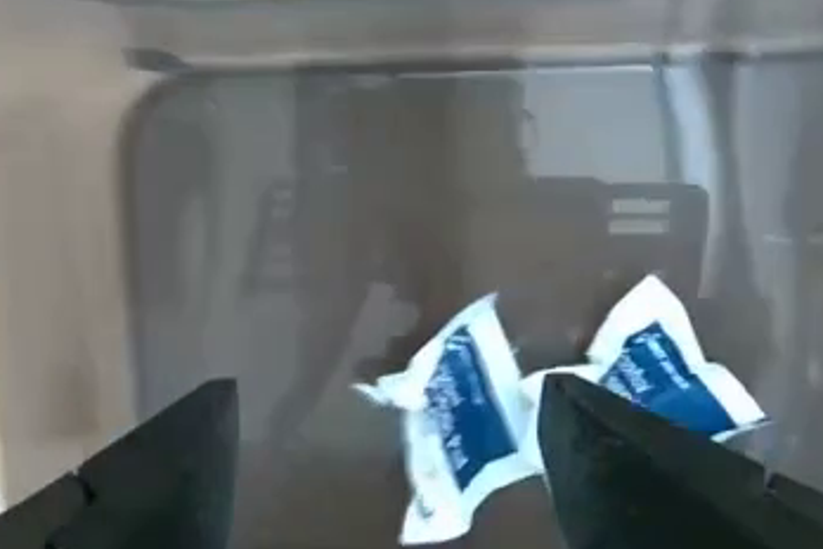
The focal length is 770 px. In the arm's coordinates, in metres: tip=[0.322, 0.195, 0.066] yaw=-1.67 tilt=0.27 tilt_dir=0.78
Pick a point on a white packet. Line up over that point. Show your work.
White packet: at (455, 396)
Spot straight below the gripper: (418, 306)
Gap right in the image ~ 0.010 m
Gap up in the image ~ -0.016 m
Image right, in the arm's axes = (cos(yaw), sin(yaw)) = (cos(-1.67), sin(-1.67)) = (-0.099, -0.995)
Image up, in the arm's axes = (-sin(yaw), cos(yaw)) = (0.995, -0.099)
Move = gap right * image right + gap up * image up = 0.010 * (-0.099, -0.995) + (-0.016) * (0.995, -0.099) = (-0.017, -0.008) m
Target = tip + move = (0.322, 0.195) + (-0.017, -0.008) = (0.305, 0.187) m
Length of the move = sqrt((-0.017)**2 + (-0.008)**2) = 0.019 m
Lined up already (within 0.02 m)? 0.019 < 0.02, so yes
